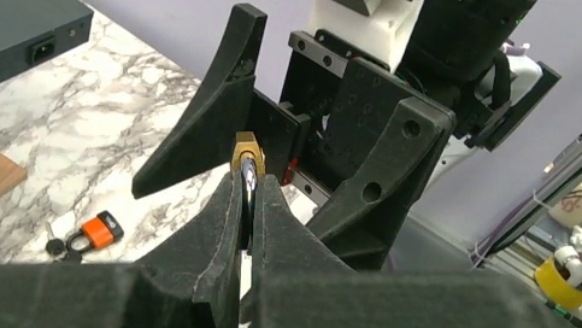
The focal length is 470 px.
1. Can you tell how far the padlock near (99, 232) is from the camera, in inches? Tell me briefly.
The padlock near (99, 232) appears at a camera distance of 25.6 in.
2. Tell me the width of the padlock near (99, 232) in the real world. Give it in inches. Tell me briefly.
Measured across, the padlock near (99, 232) comes to 1.6 in.
